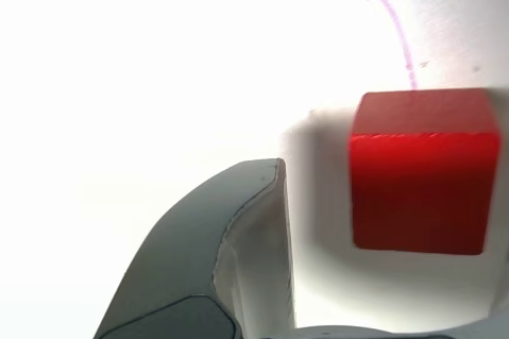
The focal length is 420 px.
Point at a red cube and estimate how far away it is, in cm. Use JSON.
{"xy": [424, 169], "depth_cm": 11.0}
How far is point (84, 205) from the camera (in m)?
0.22
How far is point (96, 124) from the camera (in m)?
0.19
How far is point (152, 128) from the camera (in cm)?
18.1
